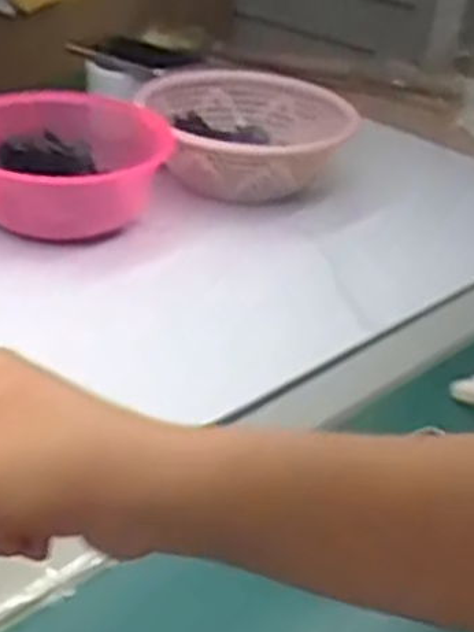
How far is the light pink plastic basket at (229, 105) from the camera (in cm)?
92.2
